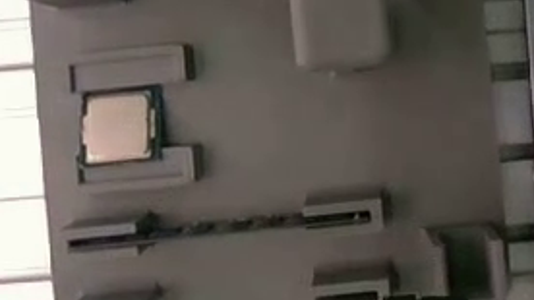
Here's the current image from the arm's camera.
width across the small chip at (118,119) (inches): 1.4
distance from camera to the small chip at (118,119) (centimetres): 35.8
